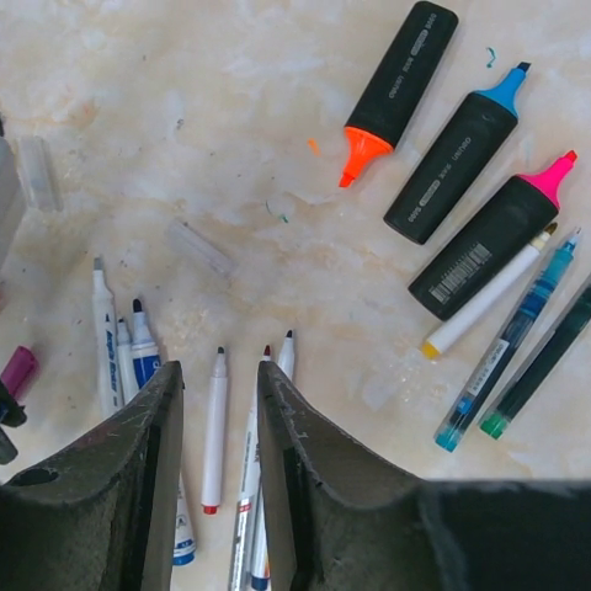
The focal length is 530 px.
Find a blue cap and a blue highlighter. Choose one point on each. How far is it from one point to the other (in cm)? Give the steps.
Blue cap: at (501, 92), depth ≈ 25.4 cm
Blue highlighter: at (483, 122), depth ≈ 25.1 cm
Offset across the image ≈ 1.8 cm
Depth offset = 25.4 - 25.1 = 0.3 cm
Straight-line distance = √(offset across the image² + depth offset²) = √(1.8² + 0.3²) = 1.8 cm
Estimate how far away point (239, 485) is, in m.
0.281
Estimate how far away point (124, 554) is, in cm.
6.5
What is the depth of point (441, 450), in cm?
26.4
